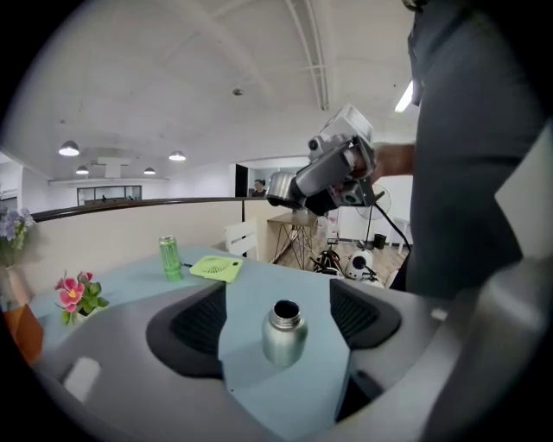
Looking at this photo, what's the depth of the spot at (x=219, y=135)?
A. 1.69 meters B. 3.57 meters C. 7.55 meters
B
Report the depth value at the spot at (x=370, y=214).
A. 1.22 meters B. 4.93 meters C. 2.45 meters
C
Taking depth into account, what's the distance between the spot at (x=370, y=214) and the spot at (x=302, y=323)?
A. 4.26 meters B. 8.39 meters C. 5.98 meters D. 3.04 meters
D
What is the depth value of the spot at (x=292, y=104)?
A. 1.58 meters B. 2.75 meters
B
